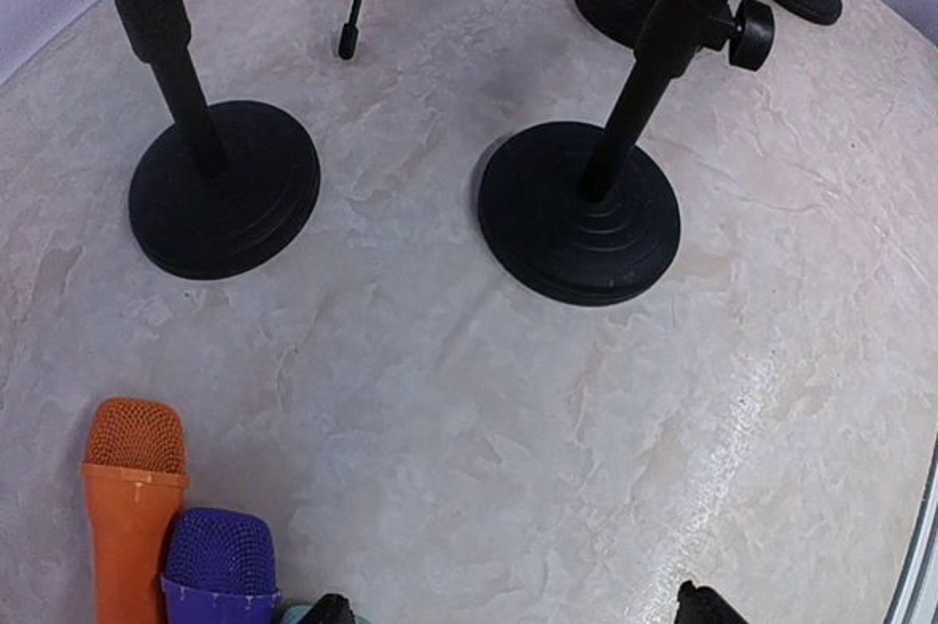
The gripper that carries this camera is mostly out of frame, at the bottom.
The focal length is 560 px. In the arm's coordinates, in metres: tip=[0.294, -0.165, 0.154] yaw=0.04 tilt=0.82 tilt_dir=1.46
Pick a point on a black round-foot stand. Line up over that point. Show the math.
Black round-foot stand: pixel (578, 252)
Going straight down, the gripper lands at: (464, 576)
Error right in the picture: about 0.055 m
Error up in the picture: about 0.153 m
Picture right, in the arm's axes = (cos(yaw), sin(yaw)) = (cos(0.04), sin(0.04)) = (0.999, 0.040)
Picture up, in the arm's axes = (-sin(yaw), cos(yaw)) = (-0.040, 0.999)
Move = error right * picture right + error up * picture up = 0.055 * (0.999, 0.040) + 0.153 * (-0.040, 0.999) = (0.049, 0.155) m
Target = tip + move = (0.294, -0.165) + (0.049, 0.155) = (0.343, -0.010) m
Length of the move = sqrt(0.049^2 + 0.155^2) = 0.163 m
Lined up already (within 0.02 m)? 0.163 >= 0.02, so no
